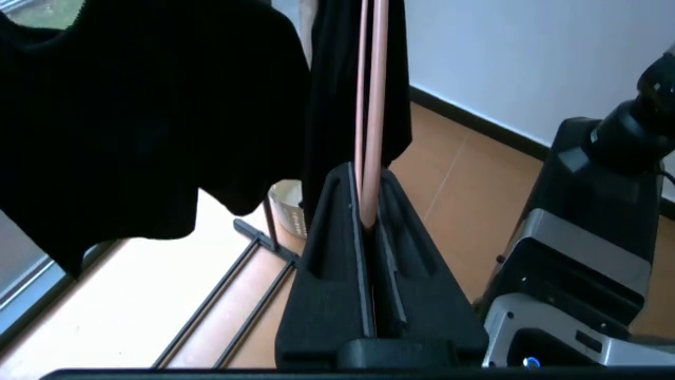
Can you see whether the spot at pixel (623, 24) or the spot at pixel (464, 48) is farther from the camera?
The spot at pixel (464, 48).

Determine the distance from the spot at pixel (132, 250) to the spot at pixel (537, 17).
66.8 in.

How far does the camera sit from the spot at pixel (537, 17)?
46.0 in.

Tell me which of the spot at pixel (528, 175) and the spot at pixel (648, 238) sits nearer to the lens.
The spot at pixel (648, 238).

Find the depth of the spot at pixel (613, 175).
18.3 in.

